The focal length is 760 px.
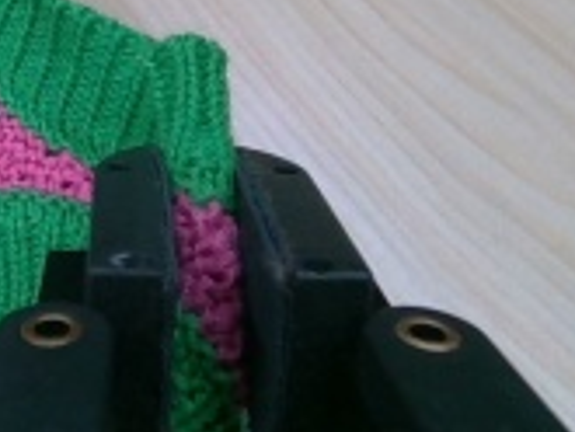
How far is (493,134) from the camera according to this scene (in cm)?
27.2

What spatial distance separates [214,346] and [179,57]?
56mm

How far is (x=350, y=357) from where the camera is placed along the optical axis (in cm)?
7.9

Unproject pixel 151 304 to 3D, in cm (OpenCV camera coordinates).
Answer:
(-1.3, 0.9, 7.3)

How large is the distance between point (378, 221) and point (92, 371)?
19.3cm

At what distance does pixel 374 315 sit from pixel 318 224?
1.4cm

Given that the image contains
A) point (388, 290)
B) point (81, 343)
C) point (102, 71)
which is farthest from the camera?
point (388, 290)

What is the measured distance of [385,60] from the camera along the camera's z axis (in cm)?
28.2

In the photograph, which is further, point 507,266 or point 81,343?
point 507,266

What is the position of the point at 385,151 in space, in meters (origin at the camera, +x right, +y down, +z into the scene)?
(0.031, -0.022, 0.263)

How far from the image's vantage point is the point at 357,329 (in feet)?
0.256

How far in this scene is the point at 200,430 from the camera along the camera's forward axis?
91 millimetres

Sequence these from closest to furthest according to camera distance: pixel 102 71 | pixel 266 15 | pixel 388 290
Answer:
pixel 102 71
pixel 388 290
pixel 266 15

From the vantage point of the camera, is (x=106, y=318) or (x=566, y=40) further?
(x=566, y=40)

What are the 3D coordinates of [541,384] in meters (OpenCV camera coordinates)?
(0.067, 0.045, 0.231)

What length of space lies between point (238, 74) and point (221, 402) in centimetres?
19.5

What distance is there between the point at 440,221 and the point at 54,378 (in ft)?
0.665

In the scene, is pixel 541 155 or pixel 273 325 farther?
pixel 541 155

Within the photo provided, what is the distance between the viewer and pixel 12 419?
0.184ft

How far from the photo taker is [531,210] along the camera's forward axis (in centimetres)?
25.9

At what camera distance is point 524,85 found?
0.283 meters

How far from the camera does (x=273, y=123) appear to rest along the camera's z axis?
26.3cm

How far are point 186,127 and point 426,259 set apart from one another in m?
0.142
